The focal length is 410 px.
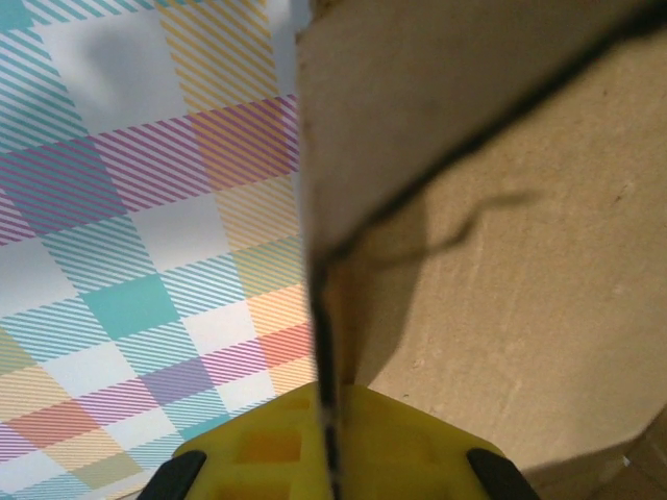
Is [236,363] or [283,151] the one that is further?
[236,363]

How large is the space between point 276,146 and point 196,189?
96mm

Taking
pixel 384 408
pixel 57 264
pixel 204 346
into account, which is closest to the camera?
pixel 384 408

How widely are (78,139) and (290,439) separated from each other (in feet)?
1.253

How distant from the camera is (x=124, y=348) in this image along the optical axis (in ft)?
1.759

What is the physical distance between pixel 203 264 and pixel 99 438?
14.69 inches

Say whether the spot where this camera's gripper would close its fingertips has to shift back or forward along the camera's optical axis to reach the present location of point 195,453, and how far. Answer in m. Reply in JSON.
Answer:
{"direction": "back", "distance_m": 0.026}

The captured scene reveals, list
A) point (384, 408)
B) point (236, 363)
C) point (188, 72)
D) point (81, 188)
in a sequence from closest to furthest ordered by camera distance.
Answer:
point (384, 408) < point (188, 72) < point (81, 188) < point (236, 363)

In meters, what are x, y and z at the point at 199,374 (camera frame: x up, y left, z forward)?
(-0.188, 0.197, 0.622)

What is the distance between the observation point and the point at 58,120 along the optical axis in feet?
1.136

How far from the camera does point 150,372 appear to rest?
58.2 centimetres

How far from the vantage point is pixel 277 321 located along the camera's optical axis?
608 millimetres

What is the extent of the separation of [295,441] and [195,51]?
0.359 meters

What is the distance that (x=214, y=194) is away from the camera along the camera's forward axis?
441mm

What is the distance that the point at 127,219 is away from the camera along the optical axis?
424mm

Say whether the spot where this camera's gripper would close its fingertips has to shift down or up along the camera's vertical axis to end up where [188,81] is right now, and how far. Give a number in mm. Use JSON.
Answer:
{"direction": "up", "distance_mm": 186}

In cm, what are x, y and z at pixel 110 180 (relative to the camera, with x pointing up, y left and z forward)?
(6.8, 21.0, 39.3)

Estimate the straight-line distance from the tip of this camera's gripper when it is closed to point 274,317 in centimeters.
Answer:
51.5

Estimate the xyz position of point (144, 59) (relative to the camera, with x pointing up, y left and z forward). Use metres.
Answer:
(0.161, 0.154, 0.340)

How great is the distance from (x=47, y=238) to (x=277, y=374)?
413mm

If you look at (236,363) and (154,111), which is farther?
(236,363)

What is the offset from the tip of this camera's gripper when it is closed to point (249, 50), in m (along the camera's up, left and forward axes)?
(0.214, 0.072, 0.270)

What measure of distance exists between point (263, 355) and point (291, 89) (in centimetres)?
41.4

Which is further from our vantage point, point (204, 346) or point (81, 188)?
point (204, 346)

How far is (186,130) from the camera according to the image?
15.28 inches

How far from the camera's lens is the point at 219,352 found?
1.992 feet

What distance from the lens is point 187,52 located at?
34.7 cm
